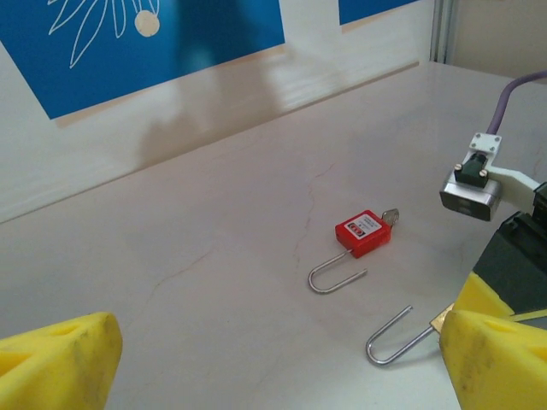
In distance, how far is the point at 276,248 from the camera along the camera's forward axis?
384mm

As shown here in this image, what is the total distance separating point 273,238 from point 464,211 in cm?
20.2

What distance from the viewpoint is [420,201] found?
0.403 metres

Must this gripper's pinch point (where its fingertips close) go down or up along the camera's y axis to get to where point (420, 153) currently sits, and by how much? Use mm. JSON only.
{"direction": "up", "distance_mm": 109}

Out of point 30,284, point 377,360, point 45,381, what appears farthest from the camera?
point 30,284

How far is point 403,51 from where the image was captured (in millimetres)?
757

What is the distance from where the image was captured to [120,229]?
468 millimetres

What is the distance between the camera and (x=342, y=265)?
348 mm

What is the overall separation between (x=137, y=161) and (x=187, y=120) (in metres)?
0.116

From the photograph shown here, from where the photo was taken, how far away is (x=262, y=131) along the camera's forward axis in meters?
0.632

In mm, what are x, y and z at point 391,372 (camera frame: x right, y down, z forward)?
(90, 129, 256)

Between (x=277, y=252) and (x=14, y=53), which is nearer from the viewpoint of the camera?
(x=277, y=252)

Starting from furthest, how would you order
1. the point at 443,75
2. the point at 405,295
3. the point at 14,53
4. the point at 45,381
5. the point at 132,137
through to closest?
the point at 443,75, the point at 132,137, the point at 14,53, the point at 405,295, the point at 45,381

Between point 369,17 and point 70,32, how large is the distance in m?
0.543

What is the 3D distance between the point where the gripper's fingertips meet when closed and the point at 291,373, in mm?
203

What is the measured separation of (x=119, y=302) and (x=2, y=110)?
0.347 metres

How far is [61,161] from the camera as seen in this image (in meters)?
0.543

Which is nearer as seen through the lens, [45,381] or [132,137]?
[45,381]

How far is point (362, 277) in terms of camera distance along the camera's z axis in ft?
1.087

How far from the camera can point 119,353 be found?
95mm

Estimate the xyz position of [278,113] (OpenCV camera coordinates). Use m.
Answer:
(0.009, -0.186, 0.683)

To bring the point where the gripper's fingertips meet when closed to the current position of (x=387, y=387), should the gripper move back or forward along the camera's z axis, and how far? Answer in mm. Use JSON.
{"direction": "forward", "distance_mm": 155}

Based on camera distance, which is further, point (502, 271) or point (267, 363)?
point (267, 363)

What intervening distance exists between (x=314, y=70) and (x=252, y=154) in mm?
243

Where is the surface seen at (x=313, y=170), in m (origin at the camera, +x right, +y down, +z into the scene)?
(0.058, -0.050, 0.498)

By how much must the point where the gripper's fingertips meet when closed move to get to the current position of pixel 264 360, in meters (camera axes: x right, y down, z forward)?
(-0.010, 0.097, 0.188)

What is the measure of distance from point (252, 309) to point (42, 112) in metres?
0.441
